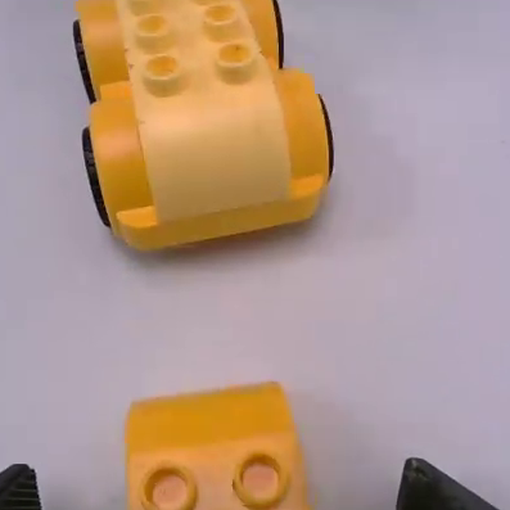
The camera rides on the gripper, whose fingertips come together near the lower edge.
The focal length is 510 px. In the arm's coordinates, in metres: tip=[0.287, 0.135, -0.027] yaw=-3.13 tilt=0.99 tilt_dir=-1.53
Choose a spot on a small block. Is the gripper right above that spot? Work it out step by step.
Small block: pixel (217, 493)
Where the gripper would land: (217, 490)
Gap right in the image ≈ 0.000 m
Gap up in the image ≈ -0.003 m
Image right, in the arm's axes = (cos(yaw), sin(yaw)) = (cos(-3.13), sin(-3.13)) = (-1.000, -0.012)
Image up, in the arm's axes = (-sin(yaw), cos(yaw)) = (0.012, -1.000)
Move = gap right × image right + gap up × image up = 0.000 × (-1.000, -0.012) + (-0.003) × (0.012, -1.000) = (0.000, 0.003) m
New position = tip + move = (0.287, 0.135) + (0.000, 0.003) = (0.287, 0.138) m
Length of the move = √(0.000² + 0.003²) = 0.003 m
Lined up (within 0.02 m)? 0.003 < 0.02, so yes
